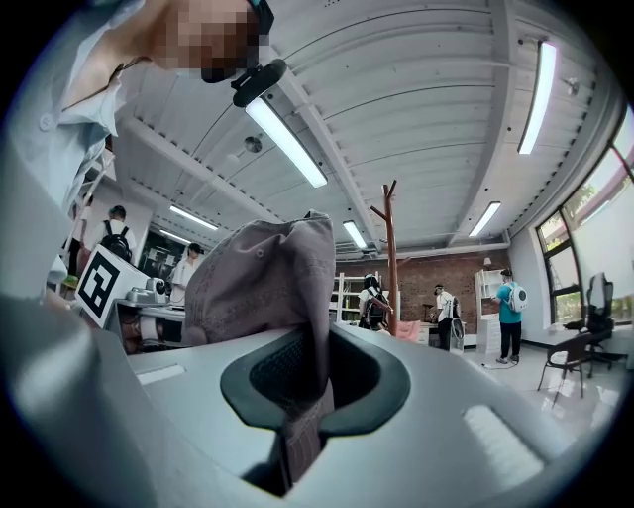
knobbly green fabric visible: No.
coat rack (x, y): <391, 259>
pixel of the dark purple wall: Not found.
